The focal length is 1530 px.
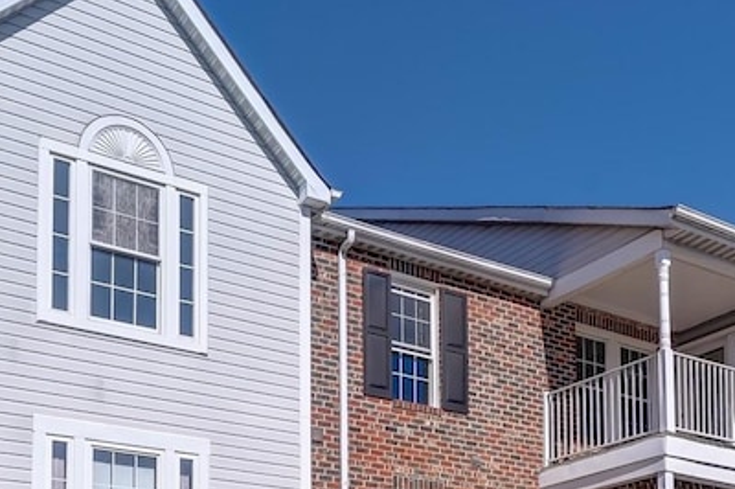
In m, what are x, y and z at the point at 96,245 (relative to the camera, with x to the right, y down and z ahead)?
(-2.62, 0.01, 15.00)

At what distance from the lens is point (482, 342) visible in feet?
62.2

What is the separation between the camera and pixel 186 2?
638 inches

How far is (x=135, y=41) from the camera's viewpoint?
15881 mm

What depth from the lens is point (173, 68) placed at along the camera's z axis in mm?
16157

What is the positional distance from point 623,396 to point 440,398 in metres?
2.74

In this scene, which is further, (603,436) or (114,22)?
(603,436)

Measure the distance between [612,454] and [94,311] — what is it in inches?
268

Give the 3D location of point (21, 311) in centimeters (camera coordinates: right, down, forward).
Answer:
(-321, 63, 1438)

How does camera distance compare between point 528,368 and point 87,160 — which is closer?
point 87,160

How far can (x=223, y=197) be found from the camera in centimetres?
1613

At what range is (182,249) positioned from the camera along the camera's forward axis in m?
15.7

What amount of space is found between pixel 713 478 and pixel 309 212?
589 cm

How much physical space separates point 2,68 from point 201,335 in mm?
3228

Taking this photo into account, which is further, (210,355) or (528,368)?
(528,368)

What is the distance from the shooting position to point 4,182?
14555 millimetres

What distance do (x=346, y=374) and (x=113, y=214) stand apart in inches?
138

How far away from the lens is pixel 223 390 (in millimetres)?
15638

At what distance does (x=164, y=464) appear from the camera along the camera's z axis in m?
15.0

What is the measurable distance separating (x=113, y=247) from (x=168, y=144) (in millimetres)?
1337

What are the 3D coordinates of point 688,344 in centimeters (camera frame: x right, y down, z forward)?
(457, 142, 2152)
